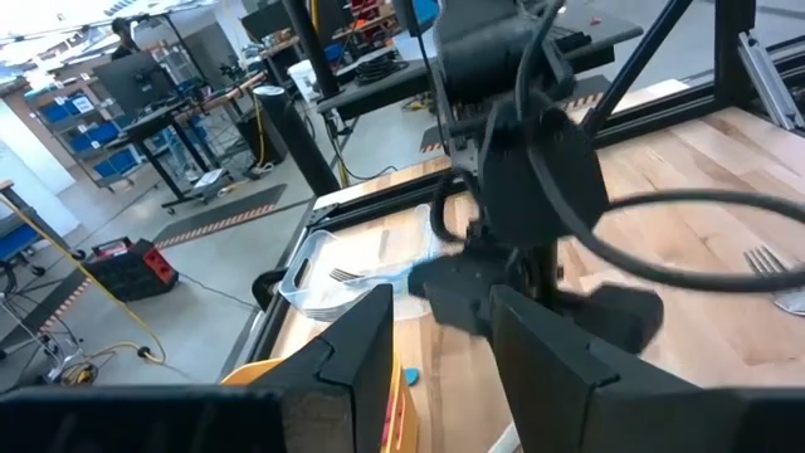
Q: side-to-side offset of the orange bin located at column 400, row 414 from fingertips
Give it in cm. Return JSON. Use signs: + is right.
A: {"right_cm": -1.5}
Q: After going 10 cm forward, am I still short of the fork located at column 764, row 263? Return JSON.
A: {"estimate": true}
Q: The orange bin located at column 400, row 414: does the gripper go up or down in its camera picture to point straight at it? Return JSON.
A: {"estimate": "down"}
Q: lateral delta fingertips to the fork located at column 764, row 263
Give it in cm. Return JSON. Use signs: + is right.
A: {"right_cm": 32.5}
Q: Depth estimate for the orange bin located at column 400, row 414, please. Give it in cm. Return JSON.
A: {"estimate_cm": 32.7}
